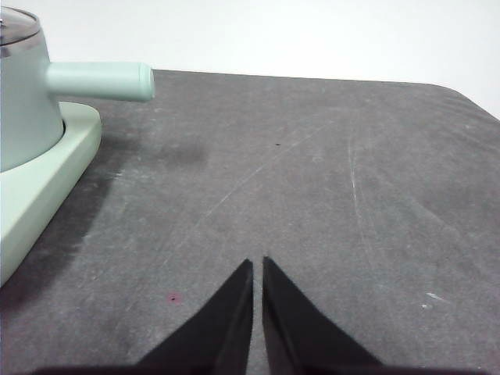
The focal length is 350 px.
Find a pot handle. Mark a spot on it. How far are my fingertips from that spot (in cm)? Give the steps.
Where the fingertips would meet: at (259, 271), depth ≈ 12.3 cm
Pot handle: at (101, 80), depth ≈ 27.9 cm
Ahead = object depth − fingertip depth = 27.9 − 12.3 = 15.6 cm
Right of the fingertips ≈ -12.3 cm
Down from the fingertips ≈ -11.3 cm
Straight-line distance = √(ahead² + right² + down²) = √(15.6² + (-12.3)² + (-11.3)²) = 22.9 cm
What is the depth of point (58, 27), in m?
0.636
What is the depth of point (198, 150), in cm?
42.7
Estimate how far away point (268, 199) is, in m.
0.353
